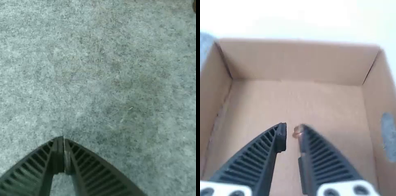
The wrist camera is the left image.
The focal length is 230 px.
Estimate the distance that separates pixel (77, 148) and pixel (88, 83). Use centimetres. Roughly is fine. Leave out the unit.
8
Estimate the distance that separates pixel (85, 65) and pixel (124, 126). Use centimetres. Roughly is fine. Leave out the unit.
6
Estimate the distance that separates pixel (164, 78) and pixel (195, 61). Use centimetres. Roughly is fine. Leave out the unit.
3
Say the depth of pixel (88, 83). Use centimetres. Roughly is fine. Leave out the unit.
18
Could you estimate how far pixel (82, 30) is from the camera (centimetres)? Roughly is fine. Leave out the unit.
20
